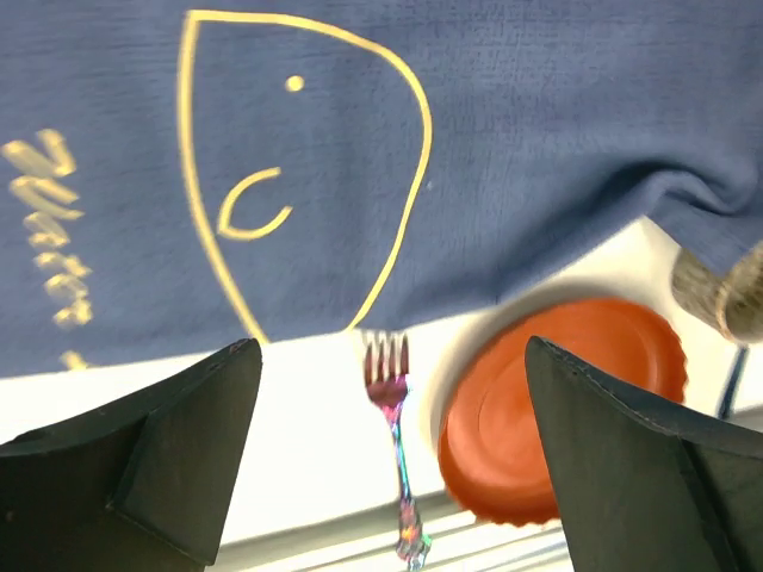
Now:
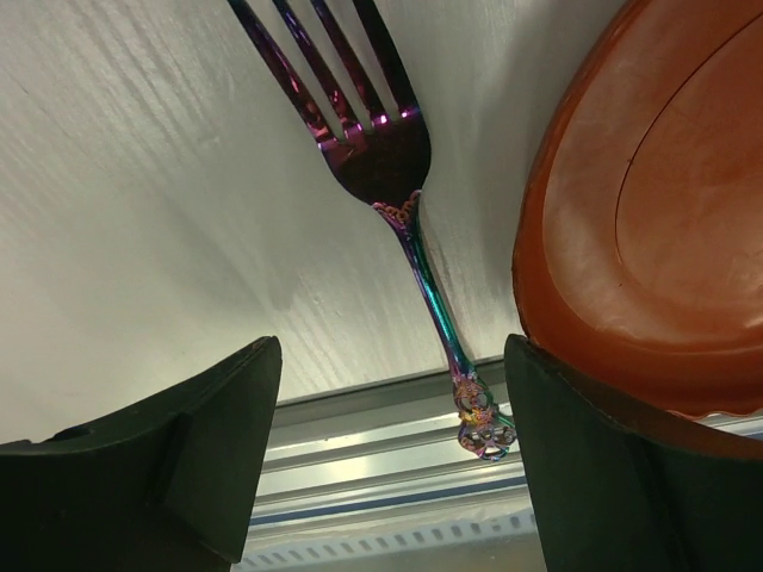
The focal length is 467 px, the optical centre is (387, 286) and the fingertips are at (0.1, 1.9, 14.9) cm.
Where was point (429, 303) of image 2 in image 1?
[397, 458]
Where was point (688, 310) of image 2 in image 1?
[512, 467]
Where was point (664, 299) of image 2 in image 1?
[501, 461]
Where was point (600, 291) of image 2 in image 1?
[472, 457]
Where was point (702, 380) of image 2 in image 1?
[521, 507]
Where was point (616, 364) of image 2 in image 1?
[481, 496]
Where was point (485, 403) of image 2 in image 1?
[416, 523]
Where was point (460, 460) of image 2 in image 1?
[394, 570]
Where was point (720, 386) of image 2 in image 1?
[529, 510]
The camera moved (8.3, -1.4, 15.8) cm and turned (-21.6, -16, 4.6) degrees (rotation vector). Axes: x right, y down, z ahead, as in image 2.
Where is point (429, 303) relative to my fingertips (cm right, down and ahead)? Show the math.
Match in image 1: (397, 458)
Lens distortion: small
Without the rotation = (397, 458) rotated by (21.6, 16, -4.6) degrees = (535, 271)
Parallax in x = 535 - 429 = 106 px
Pixels from centre = 535 - 387 = 148 px
Depth = (focal length * move right - pixels from centre * move ahead) / parallax = (467 * 8.3 - 148 * 15.8) / 106 = (3876.1 - 2338.4) / 106 = 1537.7 / 106 = 14.5 cm
Right of the camera = (x - centre x) * depth / focal length = (429 - 387) * 14.5 / 467 = 1.3 cm
Down from the camera = (y - centre y) * depth / focal length = (303 - 286) * 14.5 / 467 = 0.5 cm
From the fingertips = (right, down, depth) - fingertips = (1.3, 0.5, 14.5) - (0.1, 1.9, 14.9) = (1.2, -1.4, -0.4) cm
Between the fingers? maybe
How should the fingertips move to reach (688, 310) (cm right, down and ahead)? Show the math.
Match in image 1: (512, 467)
Lens distortion: small, but the shift is too small to rely on once the turn is undone
Estimated depth ~ 15.7 cm
Right of the camera = (x - centre x) * depth / focal length = (688 - 387) * 15.7 / 467 = 10.1 cm
Down from the camera = (y - centre y) * depth / focal length = (310 - 286) * 15.7 / 467 = 0.8 cm
From the fingertips = (right, down, depth) - fingertips = (10.1, 0.8, 15.7) - (0.1, 1.9, 14.9) = (10.0, -1.1, 0.8) cm
Between the fingers? no
